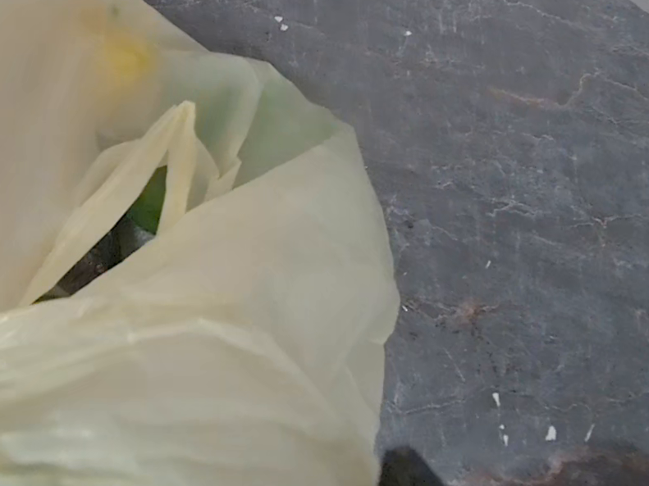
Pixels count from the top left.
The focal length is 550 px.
- For this image, determine the depth of the spot at <391, 389>.
(A) 19 cm
(B) 40 cm
- B
- How far away from the viewer does the spot at <263, 19> sit?
(A) 63 cm
(B) 39 cm
- B
- If I'm looking through this camera, how far away is the spot at <509, 248>?
(A) 86 cm
(B) 46 cm
- B
- Range to the spot at <440, 215>?
(A) 92 cm
(B) 43 cm
- B
- Estimate the distance between the camera and the spot at <393, 143>.
(A) 42 cm
(B) 116 cm
(C) 70 cm
(D) 193 cm
- A
- How far back from the lens is the spot at <453, 203>?
(A) 44 cm
(B) 70 cm
- A
- Tell me how far into the scene the spot at <476, 373> sits, measured from the camera.
(A) 89 cm
(B) 185 cm
(C) 43 cm
- C
